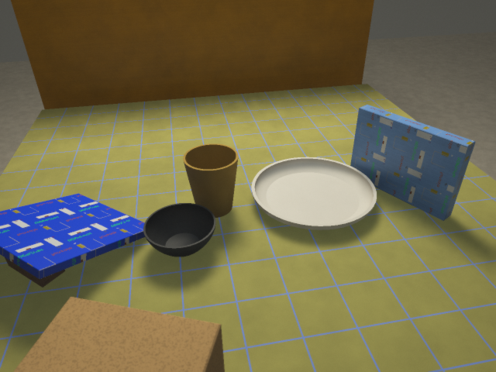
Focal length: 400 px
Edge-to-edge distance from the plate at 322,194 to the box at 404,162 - 7 mm
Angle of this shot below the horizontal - 33 deg
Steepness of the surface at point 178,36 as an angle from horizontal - 90 deg
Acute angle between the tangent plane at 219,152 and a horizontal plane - 82 deg
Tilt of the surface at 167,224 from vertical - 37 deg
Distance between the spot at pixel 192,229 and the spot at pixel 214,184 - 67 mm
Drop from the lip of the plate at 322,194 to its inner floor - 17 mm
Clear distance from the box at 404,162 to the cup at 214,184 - 197 mm
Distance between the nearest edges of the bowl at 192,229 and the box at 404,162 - 262 mm
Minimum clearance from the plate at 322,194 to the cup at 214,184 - 27 mm
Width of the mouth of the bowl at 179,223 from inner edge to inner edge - 85 mm
